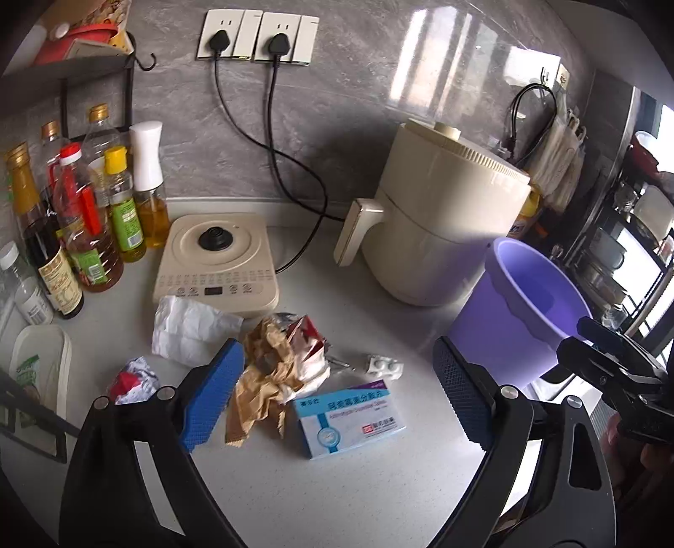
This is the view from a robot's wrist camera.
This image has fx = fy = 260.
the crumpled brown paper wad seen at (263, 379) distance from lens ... 20 cm
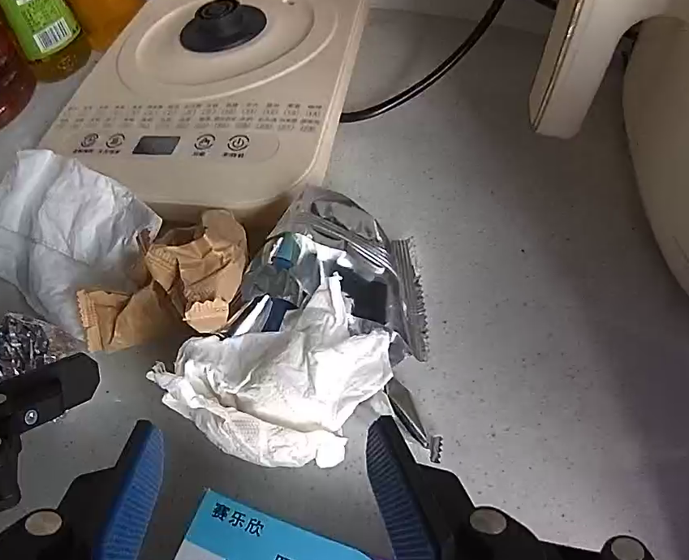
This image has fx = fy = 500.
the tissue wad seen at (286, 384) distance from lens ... 16 cm
